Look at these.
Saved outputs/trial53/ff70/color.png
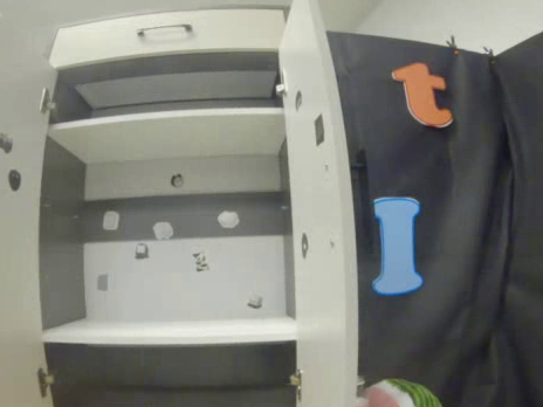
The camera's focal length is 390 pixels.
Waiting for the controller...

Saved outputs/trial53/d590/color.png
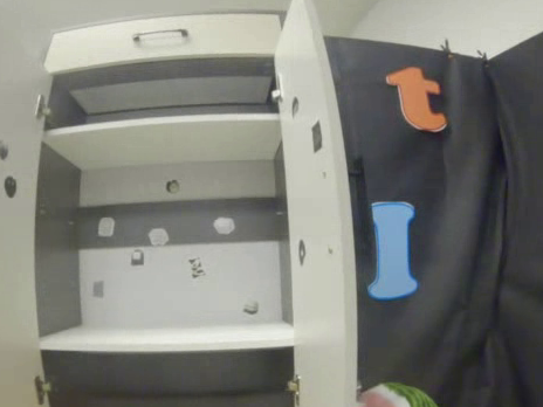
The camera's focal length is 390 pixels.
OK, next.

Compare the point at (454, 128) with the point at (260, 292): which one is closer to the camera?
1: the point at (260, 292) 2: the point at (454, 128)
1

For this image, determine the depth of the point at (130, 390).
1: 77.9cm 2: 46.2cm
1

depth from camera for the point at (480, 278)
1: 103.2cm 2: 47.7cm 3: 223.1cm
1

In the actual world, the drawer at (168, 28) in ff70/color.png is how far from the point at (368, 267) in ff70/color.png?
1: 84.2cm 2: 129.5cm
1

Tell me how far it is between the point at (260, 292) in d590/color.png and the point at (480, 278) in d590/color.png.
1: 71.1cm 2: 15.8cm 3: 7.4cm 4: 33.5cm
1

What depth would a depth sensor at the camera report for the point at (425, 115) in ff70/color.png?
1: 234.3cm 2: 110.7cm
2

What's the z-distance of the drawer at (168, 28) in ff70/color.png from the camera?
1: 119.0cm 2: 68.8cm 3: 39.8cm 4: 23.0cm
2

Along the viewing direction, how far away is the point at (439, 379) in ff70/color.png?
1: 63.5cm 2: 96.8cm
2

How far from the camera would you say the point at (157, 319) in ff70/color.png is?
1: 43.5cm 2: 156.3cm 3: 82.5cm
3

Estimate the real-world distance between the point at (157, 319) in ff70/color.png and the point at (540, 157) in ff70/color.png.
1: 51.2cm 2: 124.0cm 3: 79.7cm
2

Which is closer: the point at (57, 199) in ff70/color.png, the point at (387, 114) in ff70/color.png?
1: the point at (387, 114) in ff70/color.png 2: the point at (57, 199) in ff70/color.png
2

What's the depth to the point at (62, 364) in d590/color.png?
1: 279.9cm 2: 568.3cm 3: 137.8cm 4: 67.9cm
4

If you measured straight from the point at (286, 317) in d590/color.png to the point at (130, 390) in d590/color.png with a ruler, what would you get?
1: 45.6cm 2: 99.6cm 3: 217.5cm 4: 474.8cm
1

